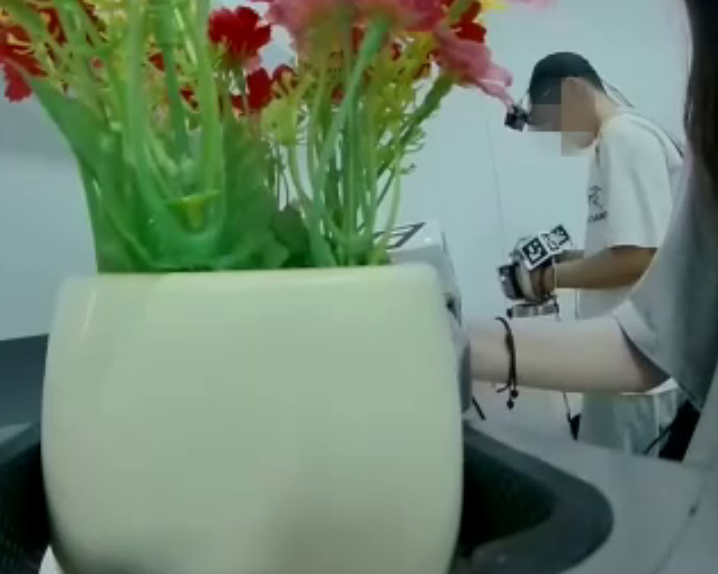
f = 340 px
Operator: Do you think point x=216, y=497 or point x=37, y=232 is closer to the camera?
Robot: Looking at point x=216, y=497 and point x=37, y=232, what sits nearer the lens is point x=216, y=497.
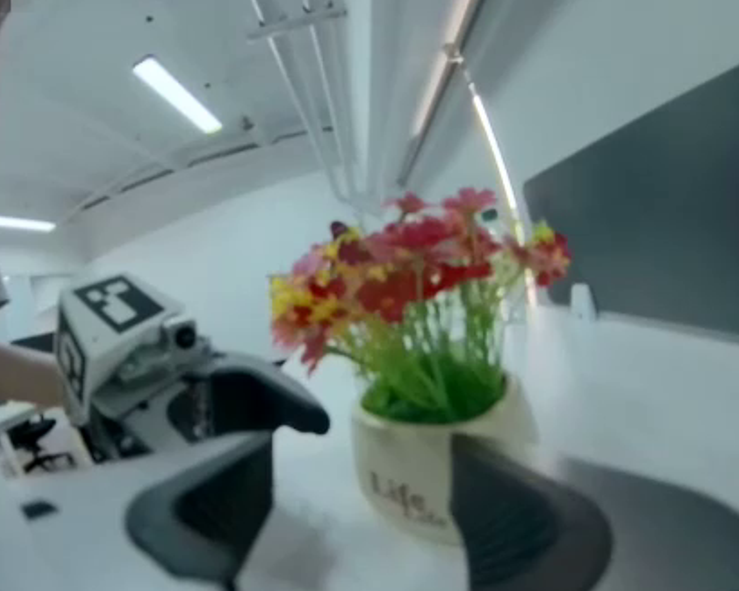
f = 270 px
Operator: Do you think point x=271, y=141 or point x=424, y=155 is closer to the camera?
Robot: Looking at point x=271, y=141 and point x=424, y=155, what sits nearer the lens is point x=424, y=155.
